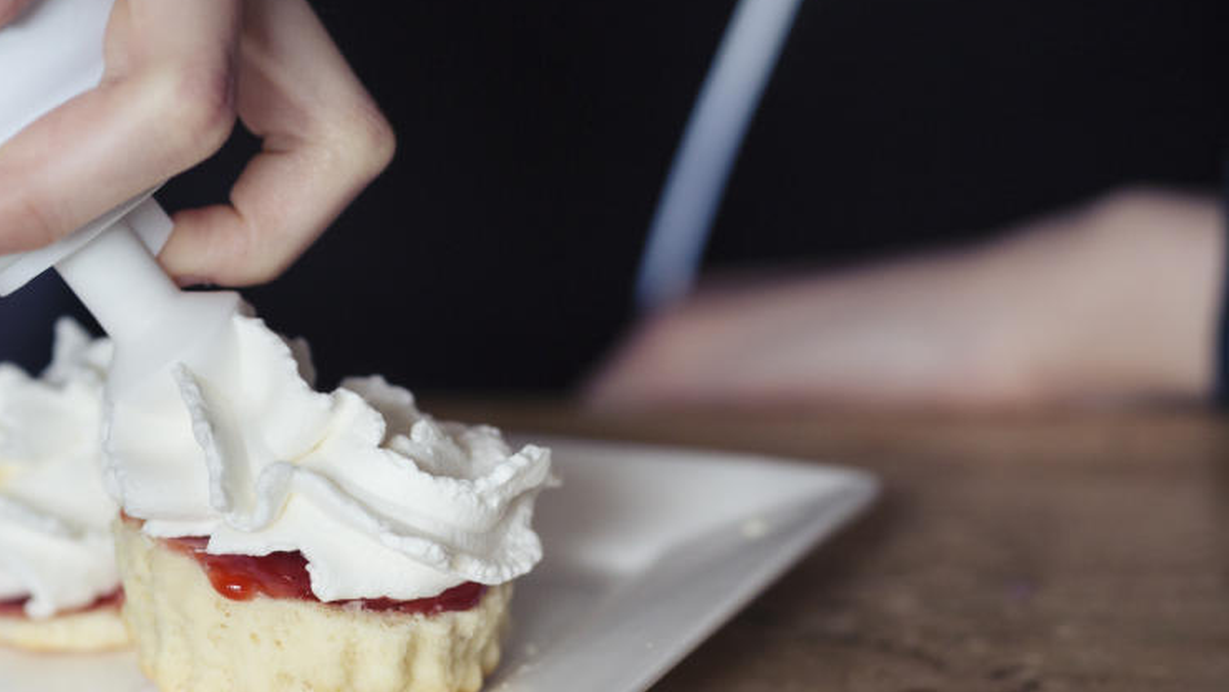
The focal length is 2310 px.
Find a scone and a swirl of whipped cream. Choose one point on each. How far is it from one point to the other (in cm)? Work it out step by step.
Scone: pixel (304, 528), depth ≈ 36.2 cm
Swirl of whipped cream: pixel (310, 463), depth ≈ 36.9 cm
Gap across the image ≈ 1.0 cm
Depth gap = 36.9 − 36.2 = 0.7 cm
Straight-line distance = √(gap across the image² + depth gap²) = √(1.0² + 0.7²) = 1.2 cm
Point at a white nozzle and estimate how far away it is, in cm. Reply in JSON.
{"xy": [121, 282], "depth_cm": 36.1}
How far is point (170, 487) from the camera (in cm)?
36.5
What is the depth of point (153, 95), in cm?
32.4
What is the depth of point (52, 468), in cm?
42.2
